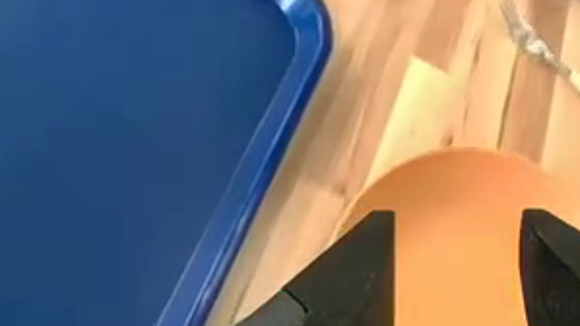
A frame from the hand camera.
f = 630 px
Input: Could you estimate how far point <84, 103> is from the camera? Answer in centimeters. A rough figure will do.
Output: ~42 cm.
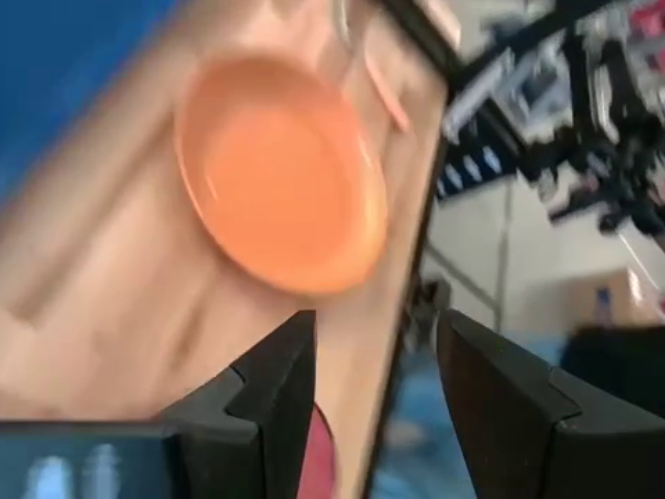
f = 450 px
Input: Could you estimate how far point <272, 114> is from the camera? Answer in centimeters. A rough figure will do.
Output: ~48 cm.
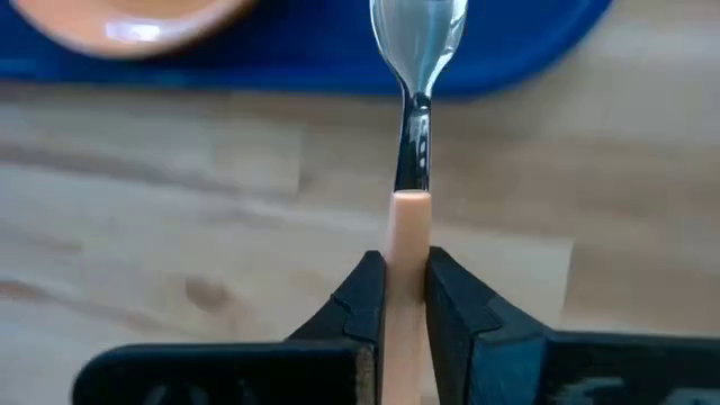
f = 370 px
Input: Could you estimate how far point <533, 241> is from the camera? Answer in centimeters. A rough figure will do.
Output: ~18 cm.
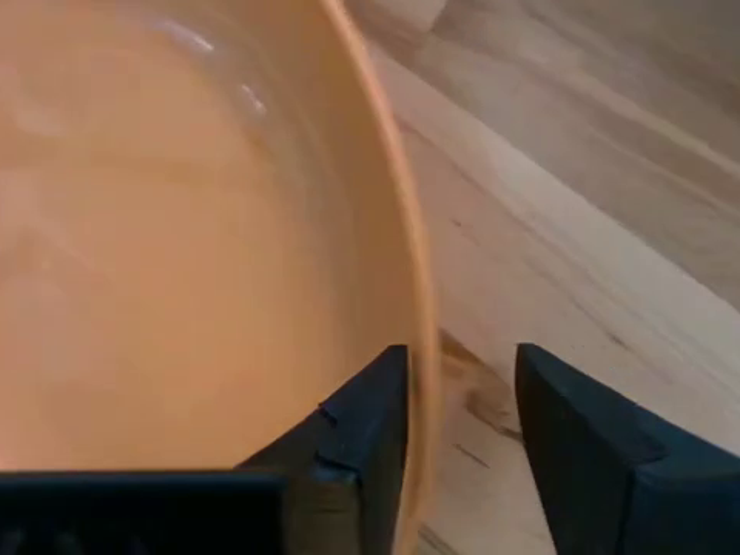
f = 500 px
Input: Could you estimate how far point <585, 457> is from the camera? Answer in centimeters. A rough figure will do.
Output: ~7 cm.
